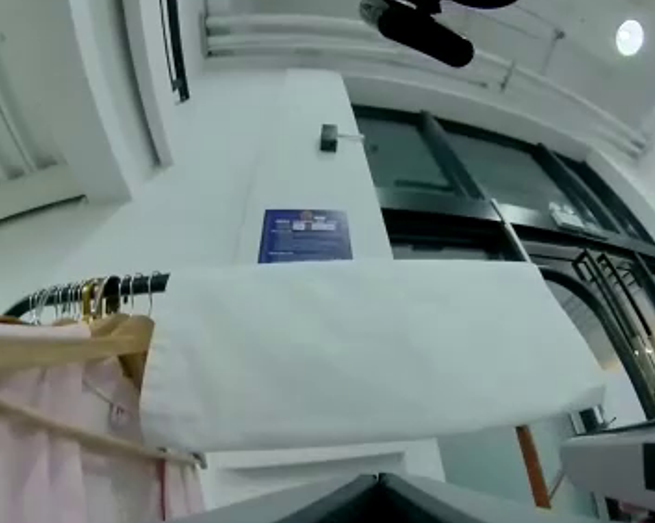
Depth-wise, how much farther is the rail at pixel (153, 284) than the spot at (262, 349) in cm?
7.6cm
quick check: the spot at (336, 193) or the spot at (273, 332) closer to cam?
the spot at (273, 332)
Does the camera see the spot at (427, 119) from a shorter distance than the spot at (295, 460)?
no
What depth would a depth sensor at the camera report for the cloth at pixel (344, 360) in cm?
28.6cm
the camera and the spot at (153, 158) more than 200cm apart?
no
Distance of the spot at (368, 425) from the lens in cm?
23.7cm
